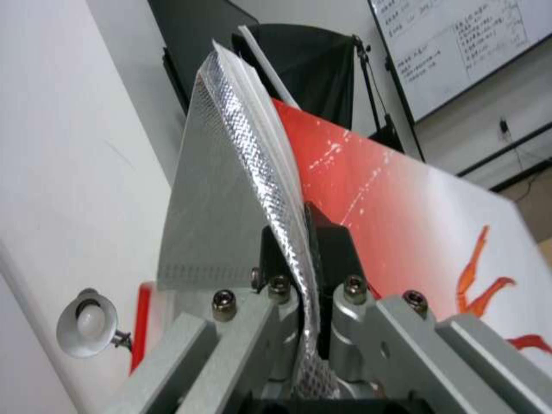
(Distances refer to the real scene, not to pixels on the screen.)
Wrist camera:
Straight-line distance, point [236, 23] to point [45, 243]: 104.5 cm.
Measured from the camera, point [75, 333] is 66.4 cm away.
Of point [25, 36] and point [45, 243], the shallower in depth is point [25, 36].
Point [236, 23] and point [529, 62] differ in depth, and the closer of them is point [236, 23].
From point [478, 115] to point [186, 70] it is 250.5 cm.
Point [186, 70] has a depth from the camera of 81.0 cm.
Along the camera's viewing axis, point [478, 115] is 234.1 cm out.
